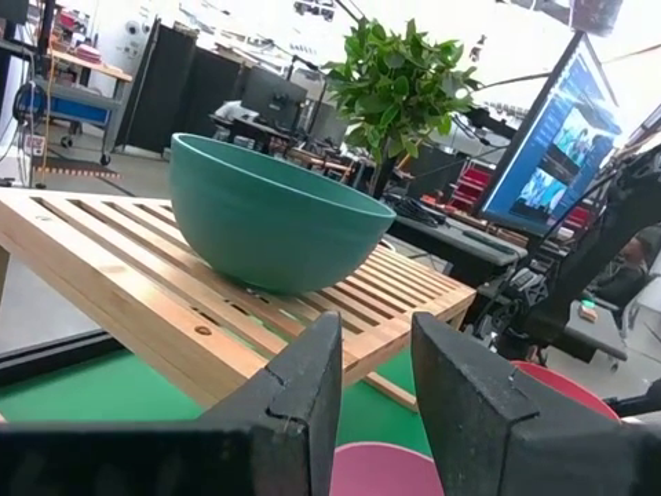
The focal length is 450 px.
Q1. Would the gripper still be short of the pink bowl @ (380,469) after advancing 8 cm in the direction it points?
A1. Yep

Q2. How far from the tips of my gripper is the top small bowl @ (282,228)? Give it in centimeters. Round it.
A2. Estimated at 13 cm.

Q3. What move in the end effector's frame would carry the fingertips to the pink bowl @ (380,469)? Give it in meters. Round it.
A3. Move the gripper 0.02 m to the right, 0.21 m down and 0.16 m forward.

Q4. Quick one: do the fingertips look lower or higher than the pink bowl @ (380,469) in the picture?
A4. In the picture, the fingertips appear higher than the pink bowl @ (380,469).

